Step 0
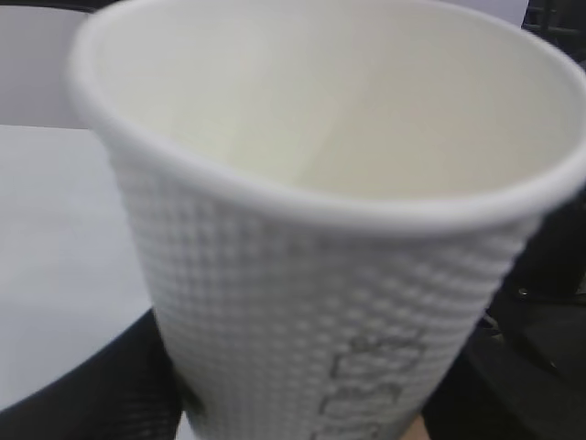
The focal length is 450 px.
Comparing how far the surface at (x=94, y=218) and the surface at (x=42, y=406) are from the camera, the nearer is the surface at (x=42, y=406).
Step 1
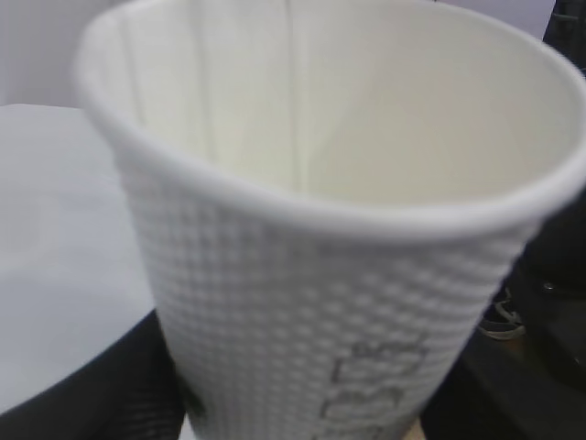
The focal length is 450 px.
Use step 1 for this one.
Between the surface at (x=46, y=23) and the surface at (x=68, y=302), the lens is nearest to the surface at (x=68, y=302).
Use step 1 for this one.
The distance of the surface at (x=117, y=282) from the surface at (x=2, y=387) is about 0.100 metres.
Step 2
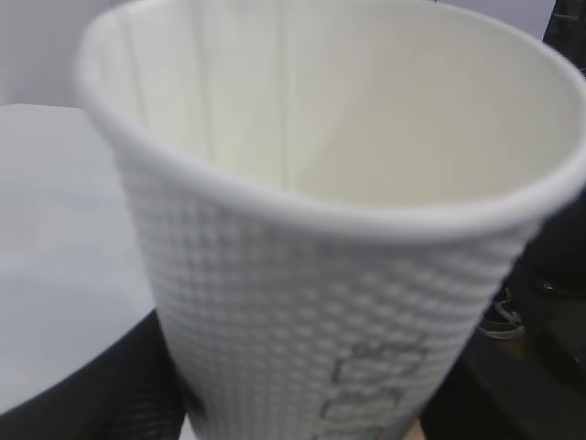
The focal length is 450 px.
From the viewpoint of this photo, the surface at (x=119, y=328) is 0.314 metres away.
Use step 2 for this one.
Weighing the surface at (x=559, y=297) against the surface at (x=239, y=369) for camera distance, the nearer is the surface at (x=239, y=369).
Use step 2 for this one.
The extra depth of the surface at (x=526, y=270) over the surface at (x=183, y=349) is 0.227 metres.
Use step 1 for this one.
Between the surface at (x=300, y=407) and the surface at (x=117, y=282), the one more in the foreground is the surface at (x=300, y=407).
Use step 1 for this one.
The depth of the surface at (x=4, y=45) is 0.505 metres.
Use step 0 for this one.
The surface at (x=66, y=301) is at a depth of 0.343 metres.
